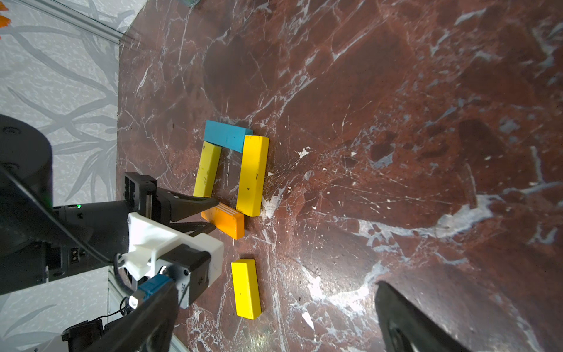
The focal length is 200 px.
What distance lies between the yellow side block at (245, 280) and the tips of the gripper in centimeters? 16.7
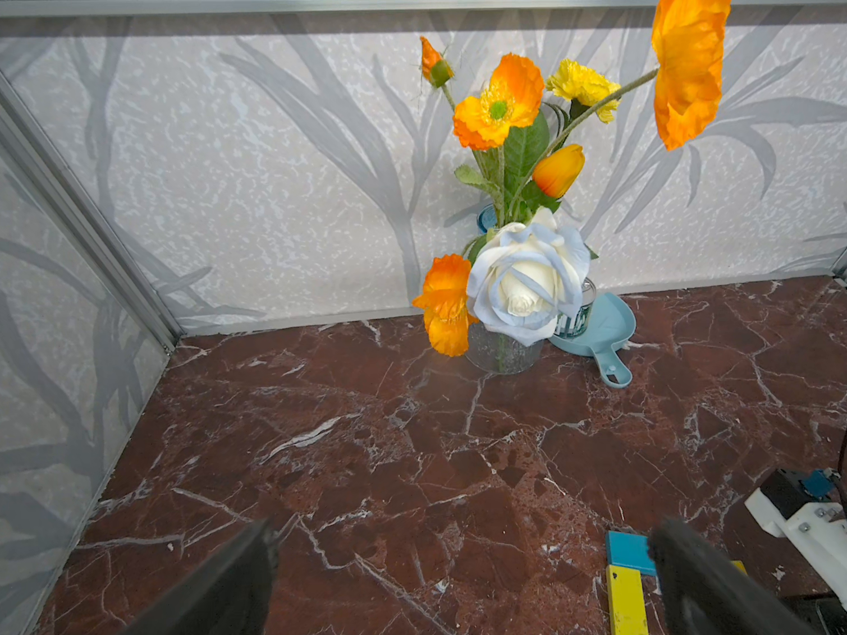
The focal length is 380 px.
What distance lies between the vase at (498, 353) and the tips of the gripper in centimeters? 42.4
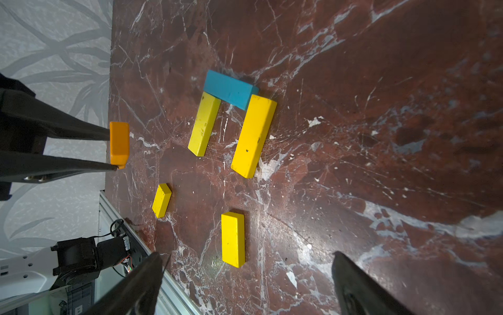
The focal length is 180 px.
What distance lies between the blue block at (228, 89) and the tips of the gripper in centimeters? 19.8
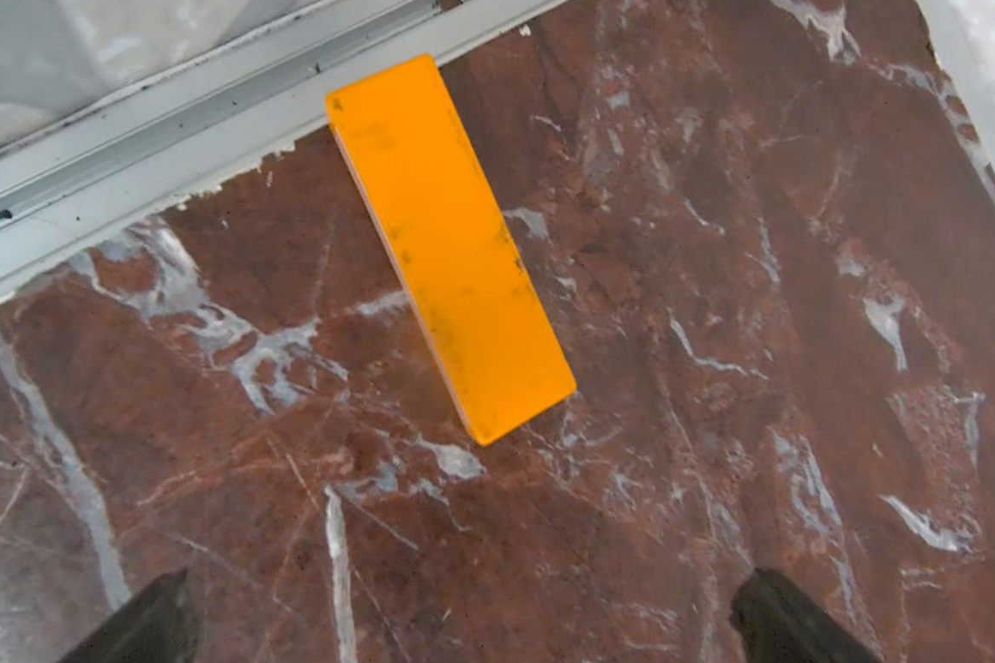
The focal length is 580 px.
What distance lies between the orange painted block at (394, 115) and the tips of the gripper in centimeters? 9.9
